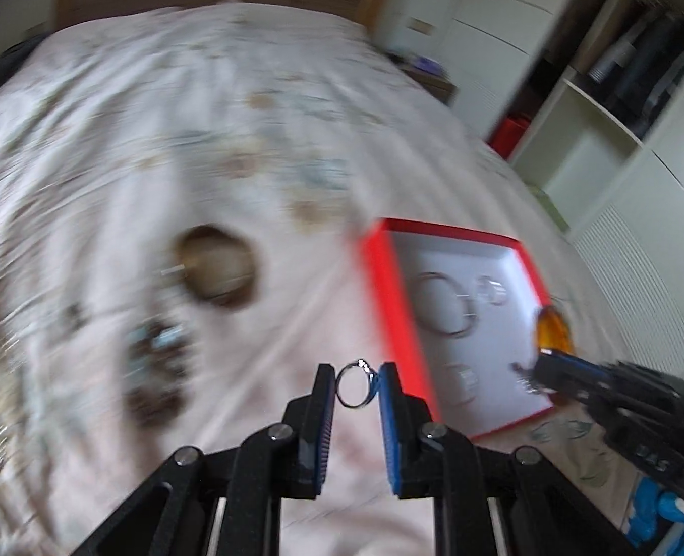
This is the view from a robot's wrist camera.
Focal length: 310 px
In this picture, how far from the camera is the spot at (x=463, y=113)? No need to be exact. Approximately 1.53 m
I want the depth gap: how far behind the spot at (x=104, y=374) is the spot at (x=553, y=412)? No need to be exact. Approximately 0.09 m
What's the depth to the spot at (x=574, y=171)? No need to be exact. Approximately 1.39 m
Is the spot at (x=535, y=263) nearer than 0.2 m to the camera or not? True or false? False
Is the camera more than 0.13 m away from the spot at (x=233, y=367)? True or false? True
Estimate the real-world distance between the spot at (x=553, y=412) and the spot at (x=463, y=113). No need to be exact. Approximately 1.75 m
